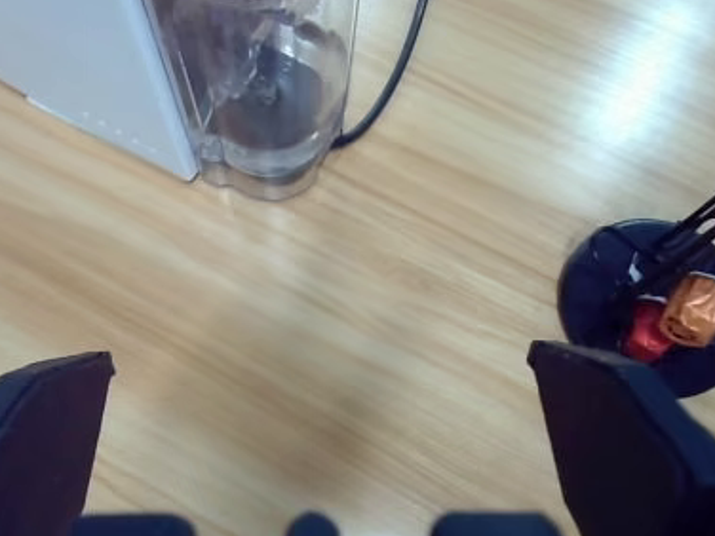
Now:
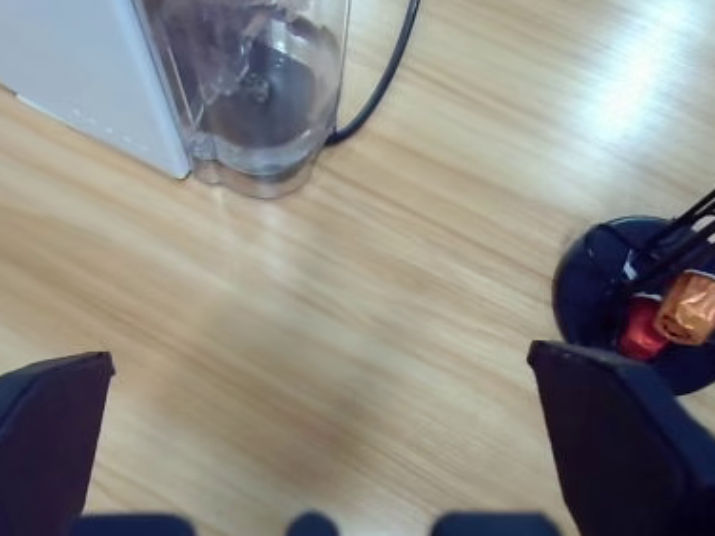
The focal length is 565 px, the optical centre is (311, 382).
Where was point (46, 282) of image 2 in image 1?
[55, 281]
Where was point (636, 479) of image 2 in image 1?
on the gripper
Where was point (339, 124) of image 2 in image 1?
[346, 127]
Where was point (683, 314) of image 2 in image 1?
[688, 316]
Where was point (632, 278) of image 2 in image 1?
[637, 280]
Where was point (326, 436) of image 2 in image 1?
[330, 435]
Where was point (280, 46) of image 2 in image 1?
[288, 50]
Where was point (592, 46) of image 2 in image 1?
[597, 51]
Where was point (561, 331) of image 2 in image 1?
[566, 333]
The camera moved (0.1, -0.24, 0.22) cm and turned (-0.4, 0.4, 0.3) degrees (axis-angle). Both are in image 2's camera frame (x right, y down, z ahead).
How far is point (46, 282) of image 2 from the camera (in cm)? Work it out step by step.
Match in image 1: (55, 281)
Lens distortion: small
With the camera's turn undone = (55, 281) rotated by (0.4, -0.4, -0.3) degrees = (49, 278)
Shift in y = 278 − 282 = -4 px, too small to triangulate
Estimated depth ≈ 33.7 cm
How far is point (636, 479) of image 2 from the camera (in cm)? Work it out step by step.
Match in image 1: it moves with the camera, so can't triangulate
Estimated depth ≈ 8.3 cm
